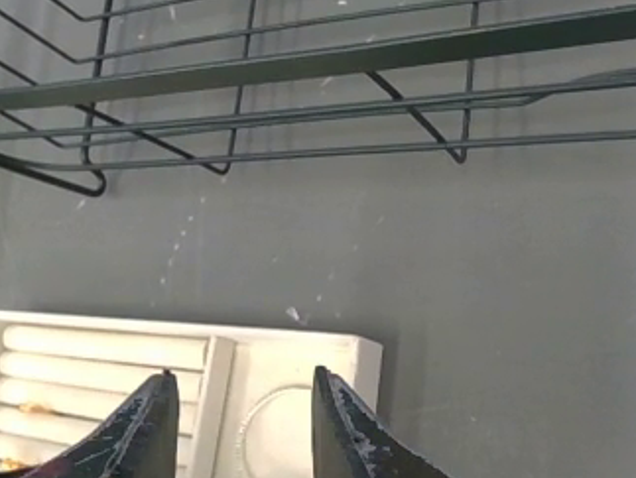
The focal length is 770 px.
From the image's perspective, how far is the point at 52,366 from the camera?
1.341 ft

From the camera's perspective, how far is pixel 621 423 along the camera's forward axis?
0.993 feet

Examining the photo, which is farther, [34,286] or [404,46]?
[34,286]

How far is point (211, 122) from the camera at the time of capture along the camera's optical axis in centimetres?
38.4

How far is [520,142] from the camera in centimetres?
34.7

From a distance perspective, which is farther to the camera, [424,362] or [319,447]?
[424,362]

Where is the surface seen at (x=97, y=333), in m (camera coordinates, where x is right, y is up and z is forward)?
(-0.117, -0.050, 0.401)

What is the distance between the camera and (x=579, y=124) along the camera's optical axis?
0.340 meters

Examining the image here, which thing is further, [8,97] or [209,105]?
[209,105]

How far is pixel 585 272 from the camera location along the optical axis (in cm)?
32.3

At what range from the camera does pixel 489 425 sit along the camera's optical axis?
323 mm

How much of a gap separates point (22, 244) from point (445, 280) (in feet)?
0.869

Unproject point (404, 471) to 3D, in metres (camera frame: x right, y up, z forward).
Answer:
(0.011, -0.029, 0.096)

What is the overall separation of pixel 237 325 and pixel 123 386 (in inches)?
2.67

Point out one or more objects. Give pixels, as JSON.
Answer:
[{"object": "black wire rack", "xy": [422, 44]}]

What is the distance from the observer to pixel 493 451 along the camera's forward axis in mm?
319

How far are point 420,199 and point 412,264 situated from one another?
0.031 m

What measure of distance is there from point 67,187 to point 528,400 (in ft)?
0.853
